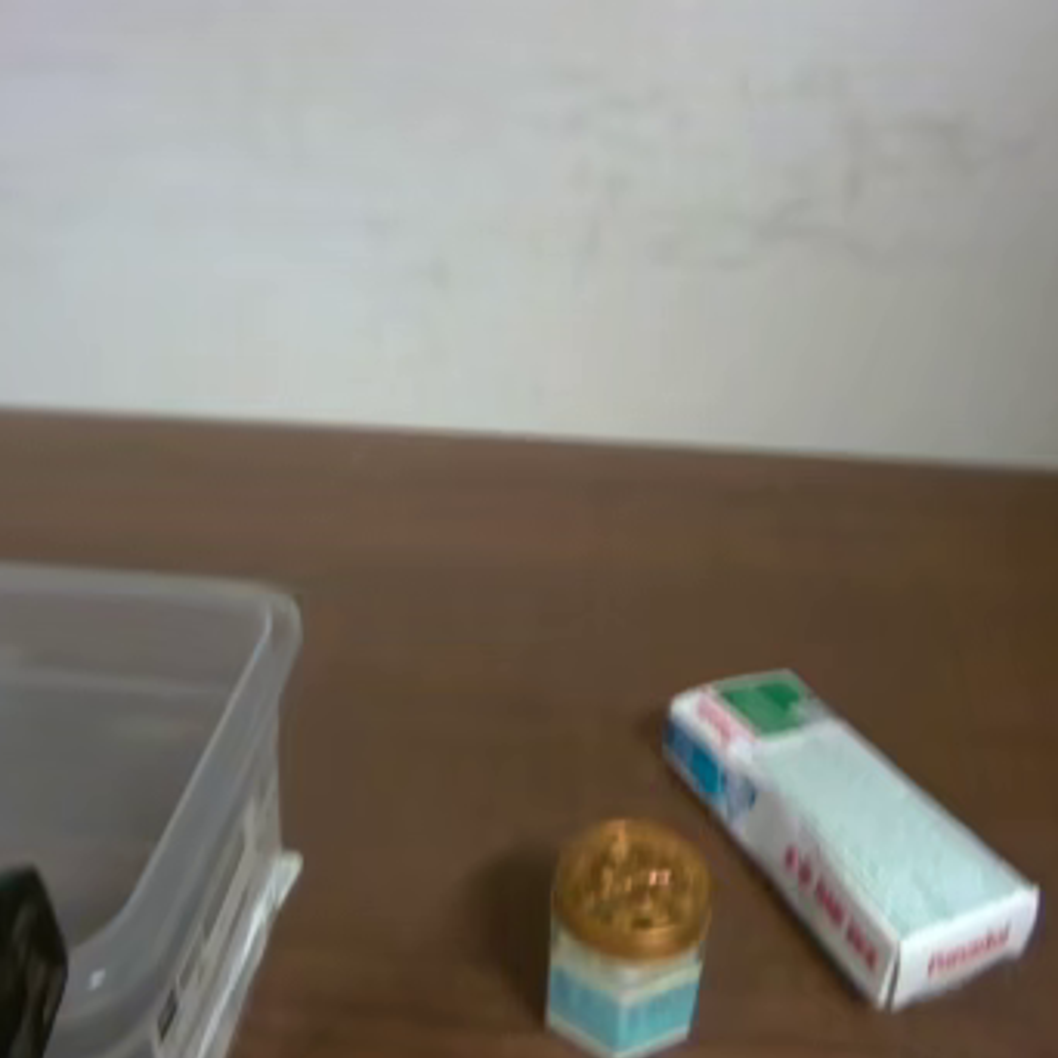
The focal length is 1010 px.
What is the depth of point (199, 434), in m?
0.608
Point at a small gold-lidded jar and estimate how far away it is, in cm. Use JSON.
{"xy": [629, 892], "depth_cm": 24.9}
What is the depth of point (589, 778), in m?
0.361
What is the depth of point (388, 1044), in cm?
26.6
